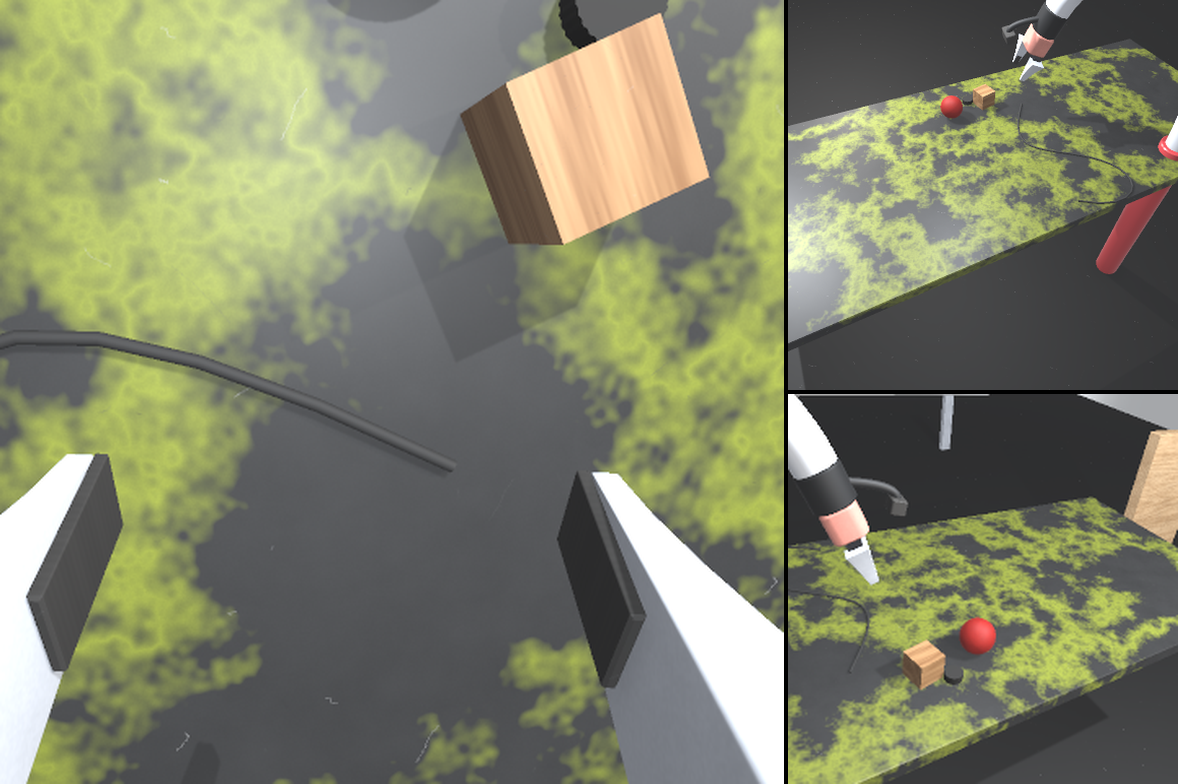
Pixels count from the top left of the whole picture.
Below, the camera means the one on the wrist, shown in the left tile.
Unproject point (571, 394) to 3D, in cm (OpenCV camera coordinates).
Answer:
(7.0, 0.1, 27.8)

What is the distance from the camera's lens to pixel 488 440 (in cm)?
27.6

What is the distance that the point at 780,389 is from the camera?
0.962 ft

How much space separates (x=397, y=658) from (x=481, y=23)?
0.793 feet

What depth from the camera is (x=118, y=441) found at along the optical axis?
25.1cm

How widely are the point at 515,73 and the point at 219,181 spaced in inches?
4.35

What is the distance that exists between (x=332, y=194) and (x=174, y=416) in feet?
0.32

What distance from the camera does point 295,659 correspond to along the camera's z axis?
11.07 inches

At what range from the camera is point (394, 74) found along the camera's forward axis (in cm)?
24.2

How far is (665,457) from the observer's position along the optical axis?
291 mm

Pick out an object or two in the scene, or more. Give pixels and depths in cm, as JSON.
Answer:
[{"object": "block", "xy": [586, 137], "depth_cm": 20.9}]

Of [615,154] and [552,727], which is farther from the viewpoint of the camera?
[552,727]

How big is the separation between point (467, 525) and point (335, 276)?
4.37 inches

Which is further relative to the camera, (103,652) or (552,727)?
(552,727)

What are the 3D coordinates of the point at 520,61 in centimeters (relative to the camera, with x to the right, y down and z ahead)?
(4.5, -11.6, 24.9)

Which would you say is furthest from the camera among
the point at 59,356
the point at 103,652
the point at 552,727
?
the point at 552,727

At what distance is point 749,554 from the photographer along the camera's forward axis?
307mm

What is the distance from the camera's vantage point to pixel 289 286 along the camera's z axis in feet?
0.82
